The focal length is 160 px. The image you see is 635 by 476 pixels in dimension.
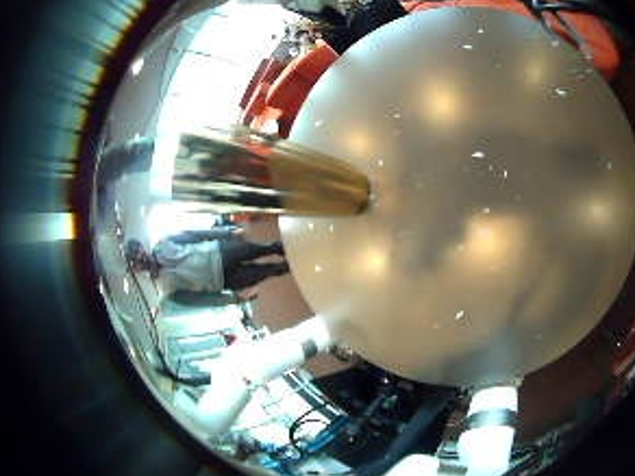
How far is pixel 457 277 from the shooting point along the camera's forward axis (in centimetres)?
16.7

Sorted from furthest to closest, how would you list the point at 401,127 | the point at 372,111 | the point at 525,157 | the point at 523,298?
the point at 372,111
the point at 401,127
the point at 523,298
the point at 525,157

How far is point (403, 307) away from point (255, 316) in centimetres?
408.2

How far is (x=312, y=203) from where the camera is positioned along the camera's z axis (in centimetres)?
21.8

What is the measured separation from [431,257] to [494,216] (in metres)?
0.11

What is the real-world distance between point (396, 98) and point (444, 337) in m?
0.43

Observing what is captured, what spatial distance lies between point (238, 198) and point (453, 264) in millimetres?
274

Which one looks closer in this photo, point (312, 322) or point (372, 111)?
point (372, 111)

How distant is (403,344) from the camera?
0.822 feet

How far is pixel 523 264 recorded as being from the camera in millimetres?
92

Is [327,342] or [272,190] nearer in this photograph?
[272,190]

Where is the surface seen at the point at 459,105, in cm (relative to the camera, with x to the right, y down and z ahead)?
(18.8, -19.5, 12.2)

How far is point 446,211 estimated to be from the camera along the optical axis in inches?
6.68

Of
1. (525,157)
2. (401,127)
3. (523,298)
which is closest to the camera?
(525,157)

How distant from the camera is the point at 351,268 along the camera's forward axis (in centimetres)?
32.8

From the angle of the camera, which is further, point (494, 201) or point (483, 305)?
point (483, 305)

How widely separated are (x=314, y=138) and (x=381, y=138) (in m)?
0.23

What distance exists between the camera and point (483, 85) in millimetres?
81

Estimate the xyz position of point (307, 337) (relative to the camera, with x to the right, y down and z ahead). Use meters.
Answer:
(-0.042, 0.256, 0.411)

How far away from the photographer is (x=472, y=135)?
0.12m

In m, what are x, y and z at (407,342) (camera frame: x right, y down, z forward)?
(0.141, 0.198, 0.242)

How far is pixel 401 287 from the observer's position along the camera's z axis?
242 millimetres

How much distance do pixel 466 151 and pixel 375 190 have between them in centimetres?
16.4
